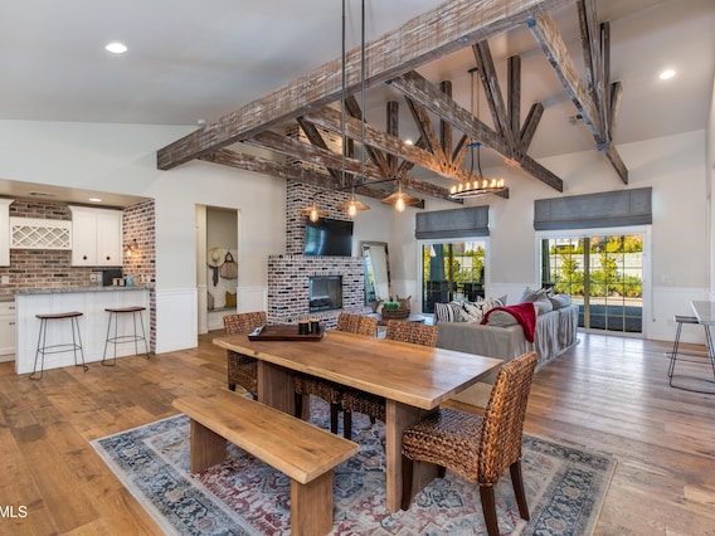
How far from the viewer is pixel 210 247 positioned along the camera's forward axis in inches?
302

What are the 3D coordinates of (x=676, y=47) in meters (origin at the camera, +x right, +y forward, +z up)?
(3.73, 4.59, 2.59)

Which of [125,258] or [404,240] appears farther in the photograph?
[404,240]

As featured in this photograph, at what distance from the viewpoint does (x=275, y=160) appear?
7.18 metres

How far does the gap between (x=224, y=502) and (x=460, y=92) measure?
578 cm

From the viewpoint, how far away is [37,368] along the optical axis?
4.56 m

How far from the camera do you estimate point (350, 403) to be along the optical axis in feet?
8.85

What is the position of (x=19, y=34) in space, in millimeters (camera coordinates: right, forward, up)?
(-2441, 2611, 1685)

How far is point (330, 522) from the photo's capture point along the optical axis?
1932 millimetres

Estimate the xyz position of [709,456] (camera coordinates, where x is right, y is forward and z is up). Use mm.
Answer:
(2457, 2753, -1317)

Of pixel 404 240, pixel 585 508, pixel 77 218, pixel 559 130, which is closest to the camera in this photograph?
pixel 585 508

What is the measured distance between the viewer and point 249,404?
2.39m

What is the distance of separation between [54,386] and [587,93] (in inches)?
263

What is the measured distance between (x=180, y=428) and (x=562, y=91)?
20.6 feet

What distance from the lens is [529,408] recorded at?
362 cm

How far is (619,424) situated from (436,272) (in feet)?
20.9

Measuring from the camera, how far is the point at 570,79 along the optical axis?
3458mm

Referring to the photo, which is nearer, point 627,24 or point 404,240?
point 627,24

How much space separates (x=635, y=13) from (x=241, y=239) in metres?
6.00

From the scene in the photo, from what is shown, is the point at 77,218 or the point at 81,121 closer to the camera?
the point at 81,121

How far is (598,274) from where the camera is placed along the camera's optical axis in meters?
7.38

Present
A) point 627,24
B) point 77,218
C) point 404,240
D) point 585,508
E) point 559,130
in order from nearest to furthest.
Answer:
point 585,508, point 627,24, point 77,218, point 559,130, point 404,240

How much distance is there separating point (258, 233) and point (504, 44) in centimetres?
469
